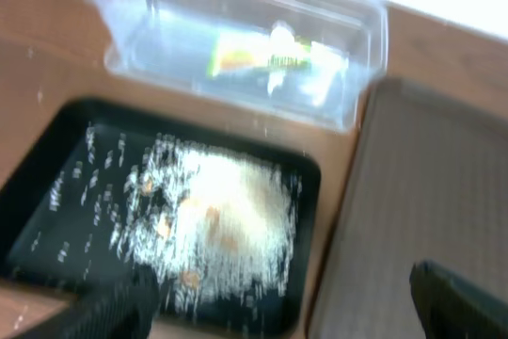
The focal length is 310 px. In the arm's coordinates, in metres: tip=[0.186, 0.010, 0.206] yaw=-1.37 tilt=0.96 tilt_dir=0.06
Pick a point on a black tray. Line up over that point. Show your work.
Black tray: at (18, 217)
Where the gripper would land: (233, 313)
Gap right in the picture ≈ -0.198 m
Gap up in the picture ≈ 0.073 m
Picture right, in the arm's axes = (cos(yaw), sin(yaw)) = (cos(-1.37), sin(-1.37)) = (0.199, -0.980)
Picture up, in the arm's axes = (-sin(yaw), cos(yaw)) = (0.980, 0.199)
Move = gap right × picture right + gap up × picture up = -0.198 × (0.199, -0.980) + 0.073 × (0.980, 0.199) = (0.032, 0.209) m
Target = tip + move = (0.186, 0.010) + (0.032, 0.209) = (0.218, 0.219) m
Length of the move = √(0.032² + 0.209²) = 0.211 m
Lined up before moving (within 0.02 m)? 0.211 ≥ 0.02, so no
